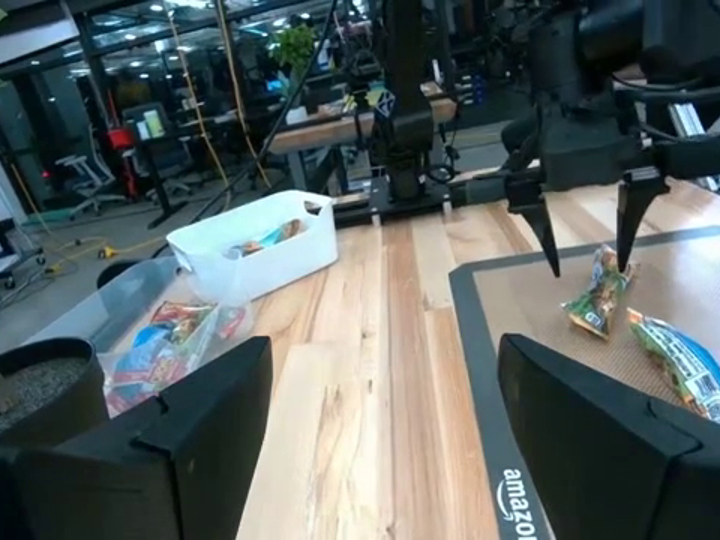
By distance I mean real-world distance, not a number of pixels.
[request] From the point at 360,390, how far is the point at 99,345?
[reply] 30.2 centimeters.
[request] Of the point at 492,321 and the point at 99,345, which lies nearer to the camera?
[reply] The point at 492,321.
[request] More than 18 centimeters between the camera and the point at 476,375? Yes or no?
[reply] Yes.
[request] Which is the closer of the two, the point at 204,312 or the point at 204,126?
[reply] The point at 204,312.
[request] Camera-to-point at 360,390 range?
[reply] 38.2 centimeters.
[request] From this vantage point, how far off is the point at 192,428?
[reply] 6.4 centimeters.
